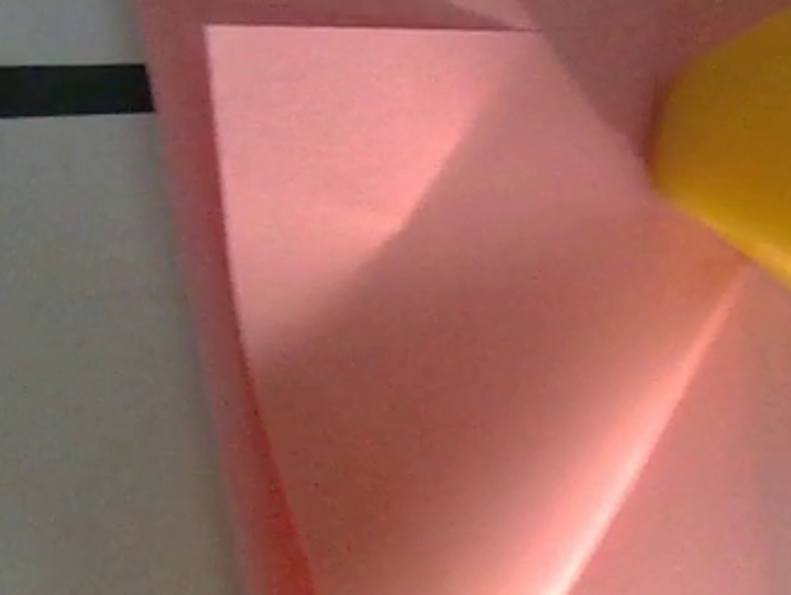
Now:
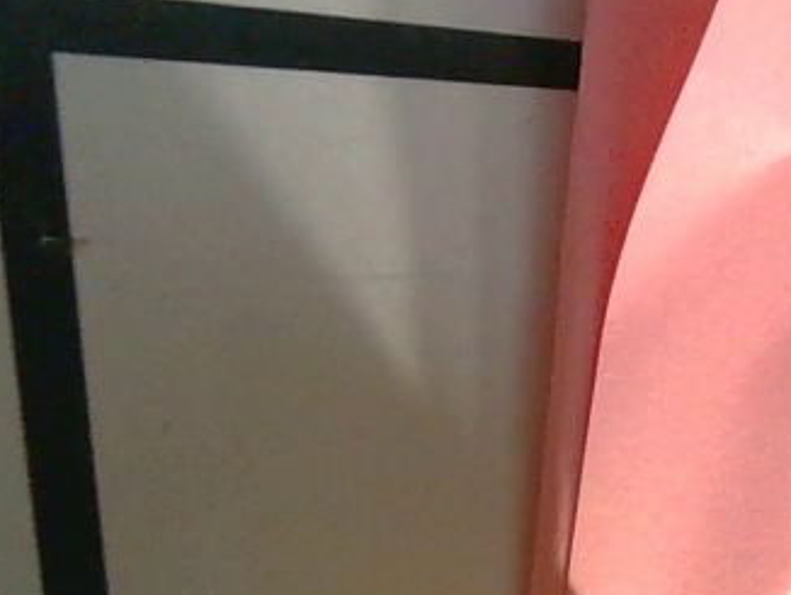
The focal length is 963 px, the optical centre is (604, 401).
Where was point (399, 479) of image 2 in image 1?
[111, 487]
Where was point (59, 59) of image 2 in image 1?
out of view
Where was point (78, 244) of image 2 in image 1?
out of view
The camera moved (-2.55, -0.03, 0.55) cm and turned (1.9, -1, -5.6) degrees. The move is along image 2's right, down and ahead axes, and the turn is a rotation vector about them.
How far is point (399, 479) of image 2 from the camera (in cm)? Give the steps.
In image 1: (111, 487)
Lens distortion: small
Corrected for the turn = (111, 487) rotated by (-1.9, 1, 5.6) degrees = (123, 471)
Parallax in x = 123 - 399 = -276 px
Pixels from centre = 123 - 604 = -481 px
Depth = (focal length * move right - pixels from centre * move ahead) / parallax = (963 * (-2.55) - (-481) * 0.55) / (-276) = (-2455.65 - (-264.55)) / (-276) = -2191.1 / (-276) = 7.9 cm
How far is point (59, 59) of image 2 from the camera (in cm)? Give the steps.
In image 1: out of view, so can't triangulate
Depth ~ 6.1 cm
